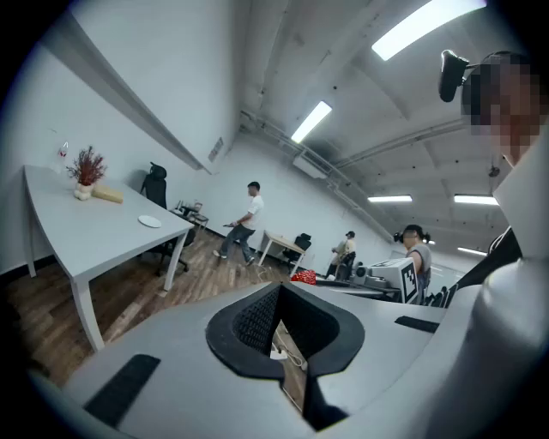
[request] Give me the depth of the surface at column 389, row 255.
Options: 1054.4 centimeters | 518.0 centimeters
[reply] 518.0 centimeters
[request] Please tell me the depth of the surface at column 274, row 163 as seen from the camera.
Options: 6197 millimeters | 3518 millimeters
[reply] 3518 millimeters
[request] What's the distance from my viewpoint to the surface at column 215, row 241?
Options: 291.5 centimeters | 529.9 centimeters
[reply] 291.5 centimeters
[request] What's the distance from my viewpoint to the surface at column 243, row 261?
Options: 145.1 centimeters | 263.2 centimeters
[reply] 263.2 centimeters
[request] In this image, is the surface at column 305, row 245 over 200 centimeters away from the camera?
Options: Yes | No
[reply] Yes
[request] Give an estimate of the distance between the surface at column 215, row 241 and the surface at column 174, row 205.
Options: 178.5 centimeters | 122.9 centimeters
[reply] 122.9 centimeters
